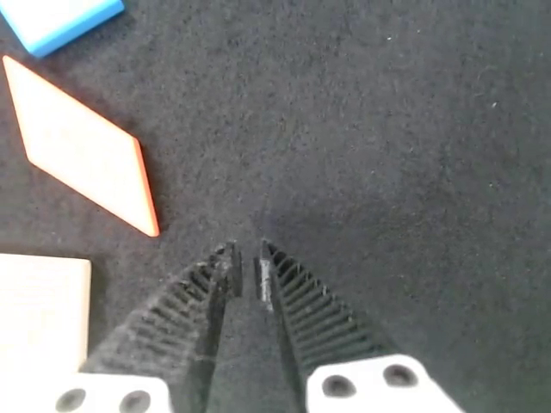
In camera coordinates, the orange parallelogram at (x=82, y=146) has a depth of 135 millimeters.
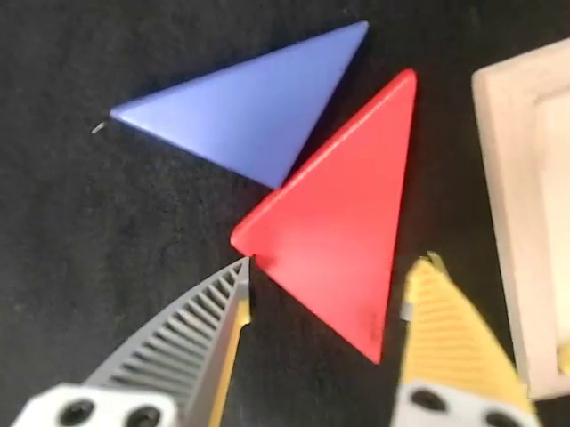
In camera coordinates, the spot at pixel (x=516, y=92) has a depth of 100 millimeters.
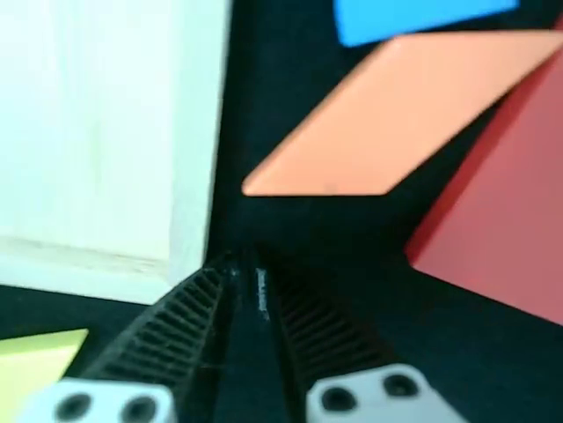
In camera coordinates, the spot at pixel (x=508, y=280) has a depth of 117 millimeters.
